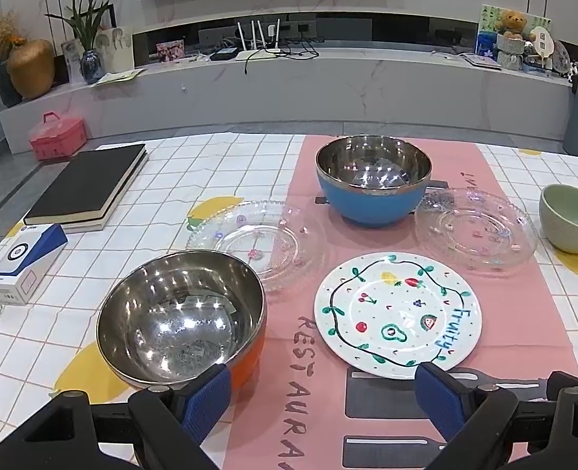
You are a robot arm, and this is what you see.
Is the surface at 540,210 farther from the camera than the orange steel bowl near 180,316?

Yes.

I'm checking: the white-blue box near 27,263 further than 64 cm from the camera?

No.

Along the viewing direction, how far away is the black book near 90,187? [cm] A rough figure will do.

About 52 cm.

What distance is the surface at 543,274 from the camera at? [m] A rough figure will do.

About 0.35 m.

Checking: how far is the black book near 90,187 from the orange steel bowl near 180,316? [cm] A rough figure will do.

I get 33 cm.

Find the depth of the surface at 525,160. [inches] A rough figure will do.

Roughly 22 in from the viewpoint.

